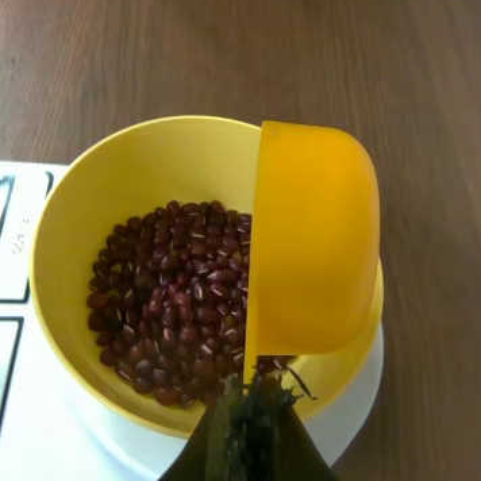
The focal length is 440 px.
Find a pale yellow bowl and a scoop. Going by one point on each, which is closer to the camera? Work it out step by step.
Pale yellow bowl: at (180, 157), depth ≈ 18.3 cm
Scoop: at (315, 230), depth ≈ 9.6 cm
Depths: 9.6 < 18.3
Answer: scoop
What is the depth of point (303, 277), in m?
0.095
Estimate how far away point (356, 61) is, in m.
0.362
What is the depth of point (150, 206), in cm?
19.1
